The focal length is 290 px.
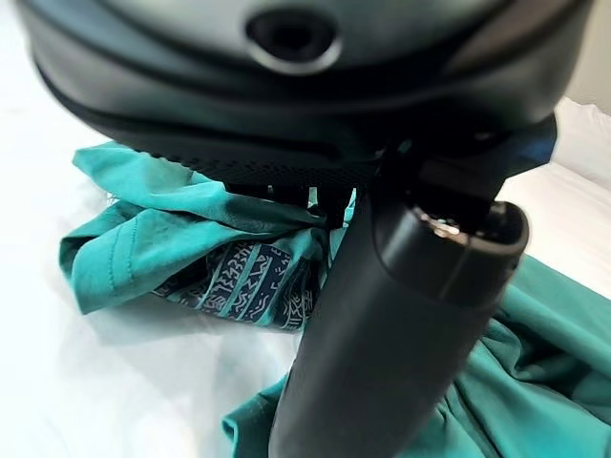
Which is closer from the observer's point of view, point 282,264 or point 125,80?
point 125,80

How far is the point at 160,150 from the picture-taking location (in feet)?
0.20

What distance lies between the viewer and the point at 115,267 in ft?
0.36

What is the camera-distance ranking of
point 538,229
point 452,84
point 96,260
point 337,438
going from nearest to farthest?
point 452,84
point 337,438
point 96,260
point 538,229

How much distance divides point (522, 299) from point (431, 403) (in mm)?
117

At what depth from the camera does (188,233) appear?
0.12 m

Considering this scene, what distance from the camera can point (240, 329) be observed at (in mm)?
130

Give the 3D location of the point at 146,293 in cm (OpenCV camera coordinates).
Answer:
(-7.5, 2.3, 12.6)

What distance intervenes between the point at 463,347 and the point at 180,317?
0.11m

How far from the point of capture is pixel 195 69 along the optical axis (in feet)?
0.15

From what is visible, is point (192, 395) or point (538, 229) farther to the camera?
point (538, 229)

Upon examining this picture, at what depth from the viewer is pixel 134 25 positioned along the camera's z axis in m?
0.04

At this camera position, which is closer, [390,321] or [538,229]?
[390,321]

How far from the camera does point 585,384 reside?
5.45 inches

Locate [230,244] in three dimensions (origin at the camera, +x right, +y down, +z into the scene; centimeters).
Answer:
(-3.7, 0.2, 12.2)

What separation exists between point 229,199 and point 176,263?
0.107 feet

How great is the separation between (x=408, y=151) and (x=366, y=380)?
53mm

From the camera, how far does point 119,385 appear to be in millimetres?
108

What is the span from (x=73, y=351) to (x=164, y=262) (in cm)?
4.8

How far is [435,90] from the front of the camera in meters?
0.05

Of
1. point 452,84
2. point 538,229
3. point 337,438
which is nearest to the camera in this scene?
point 452,84

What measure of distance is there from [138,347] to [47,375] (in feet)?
0.10

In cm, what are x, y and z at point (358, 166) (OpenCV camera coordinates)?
(0.9, -1.8, 6.9)
